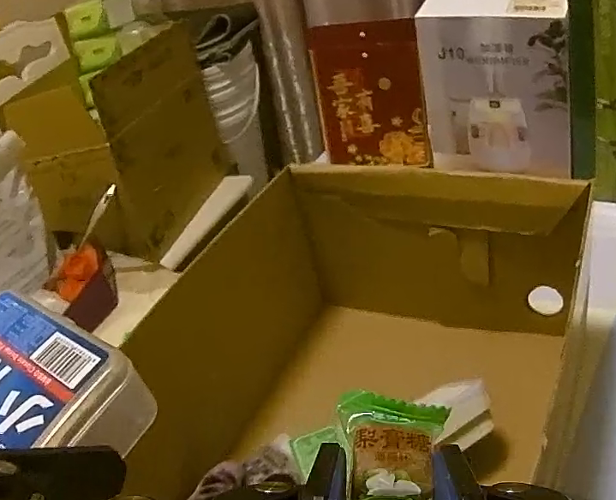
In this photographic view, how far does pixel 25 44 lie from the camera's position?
54.58 inches

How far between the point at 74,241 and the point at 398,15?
0.943 m

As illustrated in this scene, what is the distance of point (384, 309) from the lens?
0.489 m

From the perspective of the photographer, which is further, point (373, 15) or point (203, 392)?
point (373, 15)

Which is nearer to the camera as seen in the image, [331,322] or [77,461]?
[77,461]

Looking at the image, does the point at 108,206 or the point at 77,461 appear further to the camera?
the point at 108,206

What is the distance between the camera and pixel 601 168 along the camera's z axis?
536 millimetres

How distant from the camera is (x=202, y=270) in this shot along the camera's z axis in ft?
1.244

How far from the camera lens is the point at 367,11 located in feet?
5.128

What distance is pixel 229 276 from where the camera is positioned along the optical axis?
40.4cm

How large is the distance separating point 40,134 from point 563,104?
986 millimetres

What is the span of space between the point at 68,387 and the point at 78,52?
1.408 metres

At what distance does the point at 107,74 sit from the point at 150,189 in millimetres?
251

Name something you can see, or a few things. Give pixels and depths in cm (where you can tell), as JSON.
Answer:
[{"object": "cardboard box", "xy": [566, 263]}, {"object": "small green candy packet", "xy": [391, 451], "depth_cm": 14.1}]

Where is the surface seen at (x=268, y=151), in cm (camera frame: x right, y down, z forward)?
(-11.5, -28.0, 182.0)

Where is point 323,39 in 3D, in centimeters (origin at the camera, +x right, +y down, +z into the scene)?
(1.1, -20.1, 59.3)

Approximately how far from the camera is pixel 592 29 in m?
0.466

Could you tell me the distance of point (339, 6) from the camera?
1.566 meters
